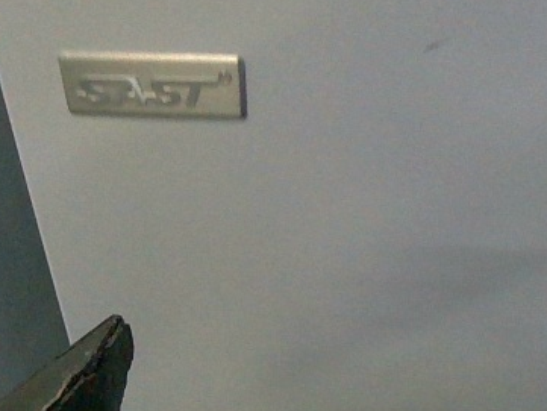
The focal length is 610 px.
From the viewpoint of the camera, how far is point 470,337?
290 millimetres

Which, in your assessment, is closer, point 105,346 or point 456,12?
point 105,346

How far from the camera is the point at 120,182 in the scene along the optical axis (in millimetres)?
264

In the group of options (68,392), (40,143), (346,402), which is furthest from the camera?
(346,402)

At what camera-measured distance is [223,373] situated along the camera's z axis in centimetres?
31.6

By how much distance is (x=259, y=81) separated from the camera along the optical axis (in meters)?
0.23

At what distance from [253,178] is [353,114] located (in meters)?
0.05

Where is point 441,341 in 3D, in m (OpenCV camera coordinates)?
(0.083, 0.067, 0.293)

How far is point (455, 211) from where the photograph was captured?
25.6 cm

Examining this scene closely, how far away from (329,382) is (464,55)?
0.587 ft

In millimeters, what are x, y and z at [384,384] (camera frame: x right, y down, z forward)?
(58, 93, 310)

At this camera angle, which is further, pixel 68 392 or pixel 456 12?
pixel 456 12

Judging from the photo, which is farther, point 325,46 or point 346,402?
point 346,402

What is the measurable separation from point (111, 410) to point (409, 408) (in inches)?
10.09

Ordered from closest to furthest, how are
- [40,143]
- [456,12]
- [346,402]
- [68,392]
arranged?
[68,392] → [456,12] → [40,143] → [346,402]

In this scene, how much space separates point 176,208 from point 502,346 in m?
0.17

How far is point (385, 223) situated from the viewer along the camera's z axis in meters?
0.26

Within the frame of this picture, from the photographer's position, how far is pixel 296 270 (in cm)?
27.9

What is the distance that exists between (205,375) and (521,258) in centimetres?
16.9

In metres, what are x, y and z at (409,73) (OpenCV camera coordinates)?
(0.052, -0.050, 0.228)

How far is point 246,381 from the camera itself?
317 mm

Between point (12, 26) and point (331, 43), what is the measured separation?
121 millimetres

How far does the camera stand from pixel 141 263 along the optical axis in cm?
28.5
